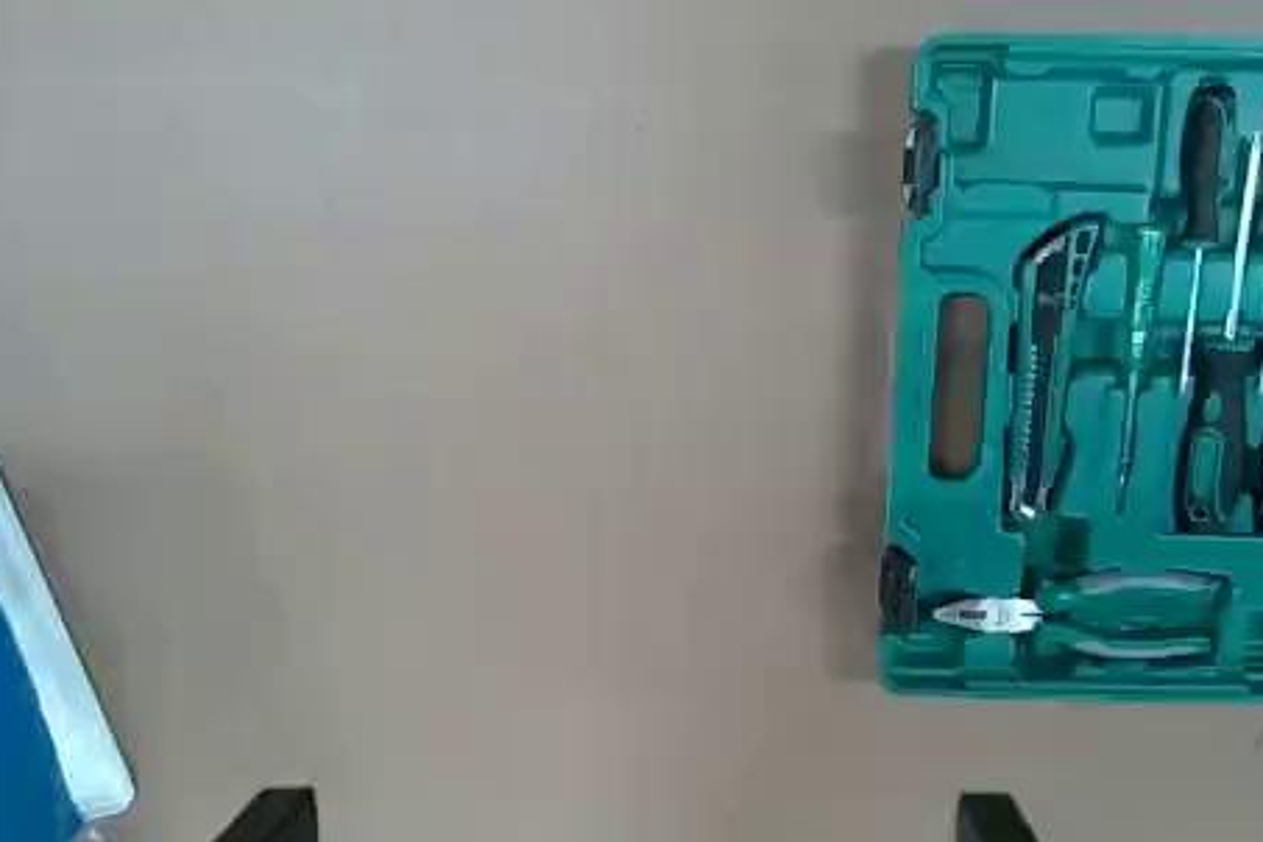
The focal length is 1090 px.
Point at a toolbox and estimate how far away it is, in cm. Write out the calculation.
Pixel: (1244, 333)
Edges: (1232, 697), (1245, 42)
Span in pixels = sqrt((1245 - 1232)^2 + (697 - 42)^2) = 655 px
Actual span ≈ 35.3 cm
Distance from the camera = focal length * actual span / span in pixels = 1090 * 35.3 / 655 = 58.7 cm
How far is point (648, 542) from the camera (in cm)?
62.5
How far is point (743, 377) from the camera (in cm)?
60.2
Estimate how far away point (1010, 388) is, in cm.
57.8
